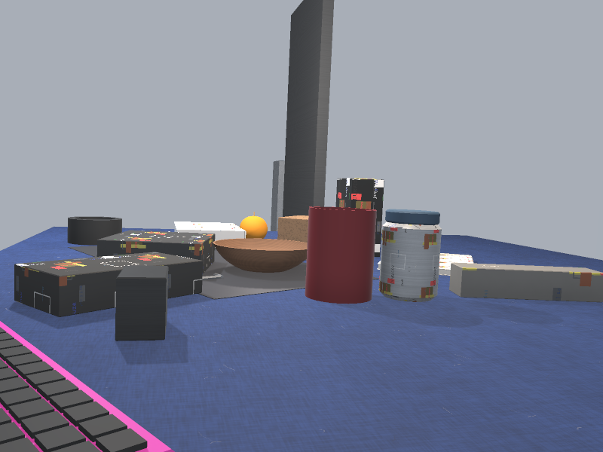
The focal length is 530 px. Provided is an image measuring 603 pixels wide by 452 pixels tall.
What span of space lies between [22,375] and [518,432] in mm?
281

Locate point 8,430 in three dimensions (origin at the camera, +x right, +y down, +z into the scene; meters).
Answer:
(-0.129, 0.090, 0.235)

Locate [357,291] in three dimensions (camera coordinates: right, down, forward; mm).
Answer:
(64, 75, 604)

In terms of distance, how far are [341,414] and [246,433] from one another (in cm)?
5.9

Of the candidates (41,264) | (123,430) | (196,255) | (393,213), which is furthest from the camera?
(196,255)

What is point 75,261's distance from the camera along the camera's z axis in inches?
22.27

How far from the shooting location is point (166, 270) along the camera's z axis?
46.4 cm

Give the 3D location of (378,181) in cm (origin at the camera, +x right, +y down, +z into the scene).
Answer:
(14.7, -8.6, 101.3)

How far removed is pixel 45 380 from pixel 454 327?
367 millimetres

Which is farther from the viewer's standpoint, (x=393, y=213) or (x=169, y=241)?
(x=169, y=241)

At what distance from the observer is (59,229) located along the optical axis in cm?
127.9

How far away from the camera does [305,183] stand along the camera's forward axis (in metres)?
2.10

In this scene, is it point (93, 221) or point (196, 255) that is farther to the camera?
point (93, 221)

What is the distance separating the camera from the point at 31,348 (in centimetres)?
35.6

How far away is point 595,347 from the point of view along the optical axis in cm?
46.8

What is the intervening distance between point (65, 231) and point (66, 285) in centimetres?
81.7

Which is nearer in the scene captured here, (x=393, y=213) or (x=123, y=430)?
(x=123, y=430)

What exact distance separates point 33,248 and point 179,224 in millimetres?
295

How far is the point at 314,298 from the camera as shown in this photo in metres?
0.61

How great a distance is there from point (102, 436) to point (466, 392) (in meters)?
0.23

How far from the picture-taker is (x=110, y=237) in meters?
0.74

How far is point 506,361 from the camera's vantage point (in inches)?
16.41

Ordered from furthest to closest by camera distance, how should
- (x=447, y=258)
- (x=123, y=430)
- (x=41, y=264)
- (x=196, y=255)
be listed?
(x=447, y=258) → (x=196, y=255) → (x=41, y=264) → (x=123, y=430)
